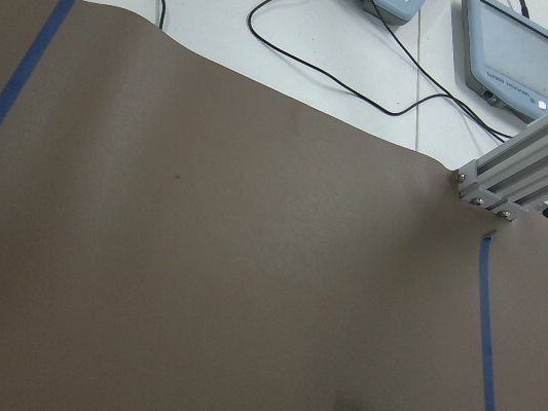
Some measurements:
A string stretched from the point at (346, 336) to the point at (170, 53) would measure 254 millimetres.
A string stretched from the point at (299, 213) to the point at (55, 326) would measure 187 millimetres.
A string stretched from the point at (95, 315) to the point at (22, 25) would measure 214 millimetres.
